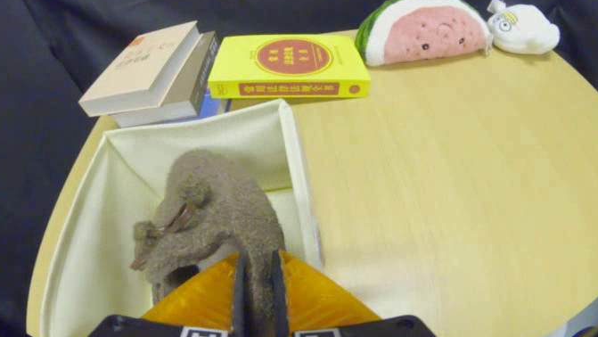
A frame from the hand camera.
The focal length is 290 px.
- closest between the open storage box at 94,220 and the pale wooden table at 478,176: the open storage box
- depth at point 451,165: 36.0 centimetres
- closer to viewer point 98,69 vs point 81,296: point 81,296
